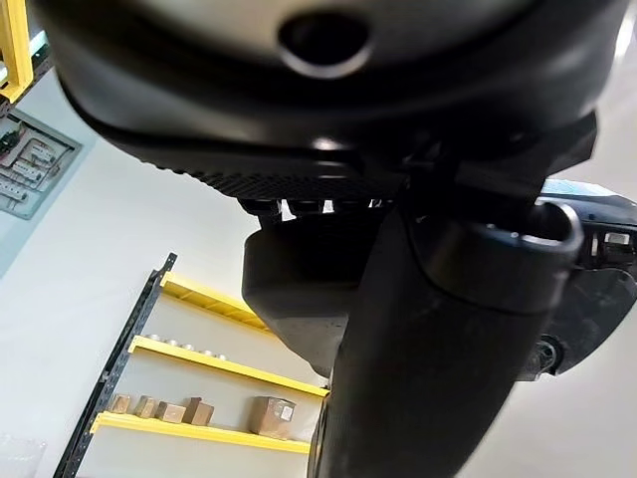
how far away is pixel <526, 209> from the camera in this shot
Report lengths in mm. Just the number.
63

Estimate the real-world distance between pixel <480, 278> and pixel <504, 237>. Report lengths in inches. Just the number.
0.4

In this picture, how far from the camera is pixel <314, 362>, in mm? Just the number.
138

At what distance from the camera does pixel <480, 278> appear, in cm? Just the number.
6.0

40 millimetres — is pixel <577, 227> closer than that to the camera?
No

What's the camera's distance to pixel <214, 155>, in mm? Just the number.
62

